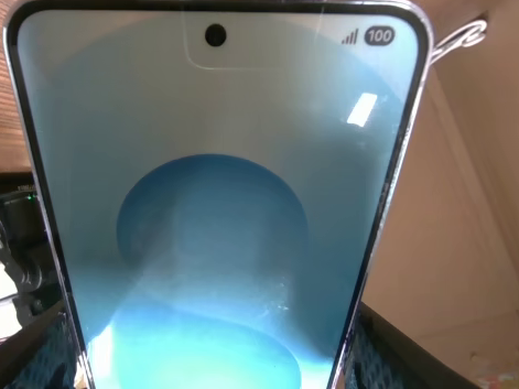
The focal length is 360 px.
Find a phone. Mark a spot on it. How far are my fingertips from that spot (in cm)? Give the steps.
Where the fingertips would meet: pixel (210, 318), depth: about 9.5 cm
Phone: pixel (217, 108), depth: about 6.4 cm
Forward = object depth - fingertip depth = 6.4 - 9.5 = -3.1 cm
Right of the fingertips: about 0.2 cm
Down from the fingertips: about -4.9 cm
Total distance = sqrt(forward^2 + right^2 + down^2) = sqrt((-3.1)^2 + 0.2^2 + (-4.9)^2) = 5.8 cm
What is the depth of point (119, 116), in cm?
6.5
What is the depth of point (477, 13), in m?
0.570
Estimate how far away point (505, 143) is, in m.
0.682
